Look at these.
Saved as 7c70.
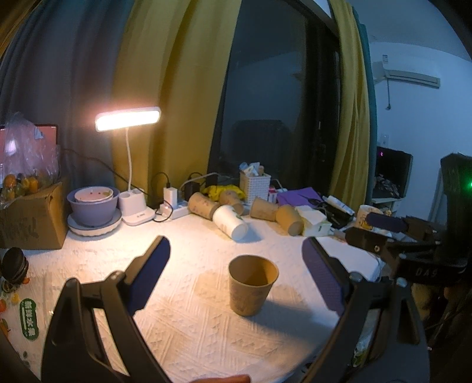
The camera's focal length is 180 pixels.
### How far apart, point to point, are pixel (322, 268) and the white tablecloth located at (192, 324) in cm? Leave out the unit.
22.4

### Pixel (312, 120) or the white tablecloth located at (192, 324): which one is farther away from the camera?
pixel (312, 120)

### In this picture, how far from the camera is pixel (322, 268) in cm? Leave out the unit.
8.4

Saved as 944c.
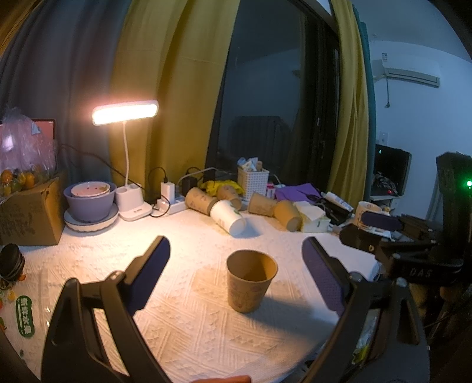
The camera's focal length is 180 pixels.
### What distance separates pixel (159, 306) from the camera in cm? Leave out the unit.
21.5

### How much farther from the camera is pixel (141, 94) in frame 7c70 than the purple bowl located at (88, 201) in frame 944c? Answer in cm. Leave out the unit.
7.7

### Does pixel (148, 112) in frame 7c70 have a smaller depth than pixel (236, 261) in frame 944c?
no

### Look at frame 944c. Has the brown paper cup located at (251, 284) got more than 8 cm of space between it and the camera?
yes

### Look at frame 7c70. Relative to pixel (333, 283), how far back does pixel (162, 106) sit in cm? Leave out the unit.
41.6

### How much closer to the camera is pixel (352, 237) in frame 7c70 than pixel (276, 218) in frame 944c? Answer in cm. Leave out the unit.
38.4

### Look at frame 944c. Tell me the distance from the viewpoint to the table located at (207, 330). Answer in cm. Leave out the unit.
19.2

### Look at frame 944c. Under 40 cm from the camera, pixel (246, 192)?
no

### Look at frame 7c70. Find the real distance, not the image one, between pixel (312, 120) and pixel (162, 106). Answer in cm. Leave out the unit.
104.4

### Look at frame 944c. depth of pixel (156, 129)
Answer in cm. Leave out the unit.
50.3

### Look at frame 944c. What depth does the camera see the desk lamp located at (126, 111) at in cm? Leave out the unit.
30.5

